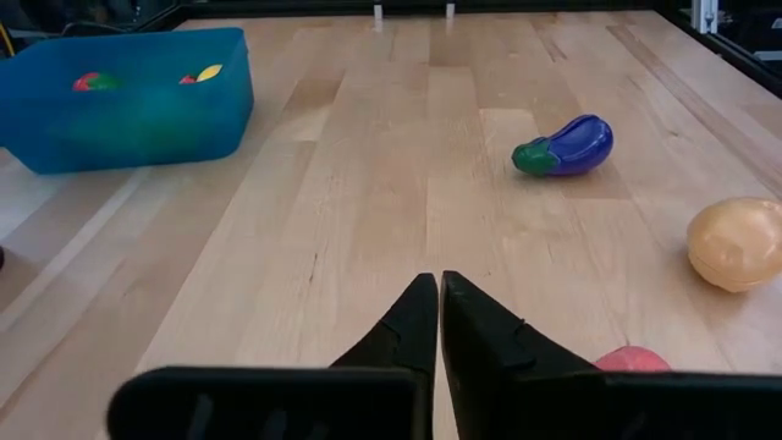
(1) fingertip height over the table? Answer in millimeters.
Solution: 86
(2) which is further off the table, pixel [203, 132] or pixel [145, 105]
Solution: pixel [145, 105]
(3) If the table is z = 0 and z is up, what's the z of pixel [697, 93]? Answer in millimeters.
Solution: 0
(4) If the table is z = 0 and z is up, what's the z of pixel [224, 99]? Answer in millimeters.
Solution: 48
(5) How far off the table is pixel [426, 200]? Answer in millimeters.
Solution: 0
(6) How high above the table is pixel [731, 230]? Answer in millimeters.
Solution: 34
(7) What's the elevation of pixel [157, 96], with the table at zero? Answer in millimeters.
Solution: 61
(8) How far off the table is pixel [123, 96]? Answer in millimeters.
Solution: 64
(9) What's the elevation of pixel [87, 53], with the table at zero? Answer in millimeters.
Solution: 57
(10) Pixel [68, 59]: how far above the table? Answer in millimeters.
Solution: 54
